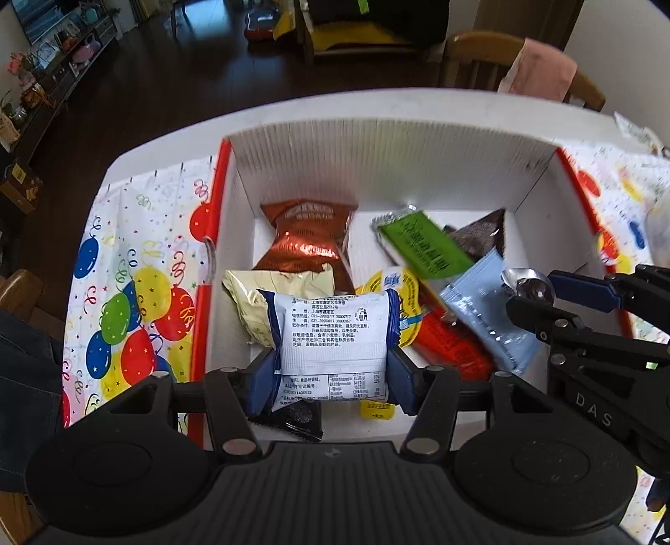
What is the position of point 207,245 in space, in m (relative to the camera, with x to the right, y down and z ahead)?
(-0.072, -0.019, 0.172)

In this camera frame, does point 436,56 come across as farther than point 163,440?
Yes

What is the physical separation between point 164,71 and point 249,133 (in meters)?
2.47

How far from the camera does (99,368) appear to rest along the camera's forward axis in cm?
23.9

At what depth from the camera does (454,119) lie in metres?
0.36

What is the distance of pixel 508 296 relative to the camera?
7.94 inches

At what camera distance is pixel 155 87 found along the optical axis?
165.4 centimetres

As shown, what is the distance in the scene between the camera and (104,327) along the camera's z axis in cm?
25.6

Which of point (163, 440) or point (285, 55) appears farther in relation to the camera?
point (285, 55)

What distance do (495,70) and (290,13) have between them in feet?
4.59

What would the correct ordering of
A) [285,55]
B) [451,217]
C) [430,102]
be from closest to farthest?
[451,217] < [430,102] < [285,55]

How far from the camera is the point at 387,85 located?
4.874ft

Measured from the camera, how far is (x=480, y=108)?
14.73 inches

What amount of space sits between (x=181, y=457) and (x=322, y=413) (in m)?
0.19

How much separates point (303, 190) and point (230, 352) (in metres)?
0.15

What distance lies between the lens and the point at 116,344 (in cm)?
24.8

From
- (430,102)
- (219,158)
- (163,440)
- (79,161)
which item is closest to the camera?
(163,440)

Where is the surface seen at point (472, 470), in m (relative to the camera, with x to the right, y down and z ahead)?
(0.028, 0.038, 0.050)

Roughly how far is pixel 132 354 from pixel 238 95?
1.73 metres

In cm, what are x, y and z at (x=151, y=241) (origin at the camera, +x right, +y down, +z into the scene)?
(-19.0, -3.9, 29.0)

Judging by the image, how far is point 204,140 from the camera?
1.144 ft

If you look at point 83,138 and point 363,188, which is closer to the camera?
point 363,188

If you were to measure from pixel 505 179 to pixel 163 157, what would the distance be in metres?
0.40
